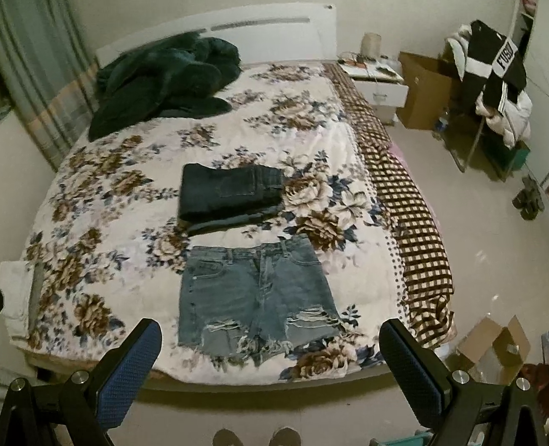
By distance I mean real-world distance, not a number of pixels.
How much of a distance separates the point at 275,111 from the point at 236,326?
997 millimetres

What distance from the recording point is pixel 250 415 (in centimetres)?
84.0

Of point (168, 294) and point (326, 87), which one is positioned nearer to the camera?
point (168, 294)

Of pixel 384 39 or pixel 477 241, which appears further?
pixel 384 39

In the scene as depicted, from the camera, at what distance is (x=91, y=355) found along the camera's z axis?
1.911 feet

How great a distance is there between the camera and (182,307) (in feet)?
2.193

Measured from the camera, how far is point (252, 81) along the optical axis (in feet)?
4.701

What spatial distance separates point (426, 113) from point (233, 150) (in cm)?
171.7

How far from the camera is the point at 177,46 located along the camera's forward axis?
47.56 inches

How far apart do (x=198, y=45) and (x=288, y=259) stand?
4.659 ft

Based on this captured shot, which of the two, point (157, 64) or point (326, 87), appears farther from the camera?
point (326, 87)

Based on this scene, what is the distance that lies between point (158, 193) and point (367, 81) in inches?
60.41

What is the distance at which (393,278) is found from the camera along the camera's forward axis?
2.243 feet

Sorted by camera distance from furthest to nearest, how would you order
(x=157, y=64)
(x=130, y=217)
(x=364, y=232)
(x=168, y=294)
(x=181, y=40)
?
(x=181, y=40), (x=157, y=64), (x=130, y=217), (x=364, y=232), (x=168, y=294)

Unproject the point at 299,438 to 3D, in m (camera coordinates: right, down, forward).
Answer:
(0.106, 0.851, 0.768)

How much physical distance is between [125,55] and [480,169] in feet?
9.736

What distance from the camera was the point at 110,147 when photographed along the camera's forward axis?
44.62 inches

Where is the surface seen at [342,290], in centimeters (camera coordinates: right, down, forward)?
(18.7, 18.2, 67.8)

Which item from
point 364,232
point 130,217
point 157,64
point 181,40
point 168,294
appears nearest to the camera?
point 168,294

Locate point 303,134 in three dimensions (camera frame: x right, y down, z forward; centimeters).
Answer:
(12.5, -37.9, 106.5)

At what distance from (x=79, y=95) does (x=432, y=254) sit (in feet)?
7.676

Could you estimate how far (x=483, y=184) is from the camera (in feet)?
5.170

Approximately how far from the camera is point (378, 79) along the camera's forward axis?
1.562m
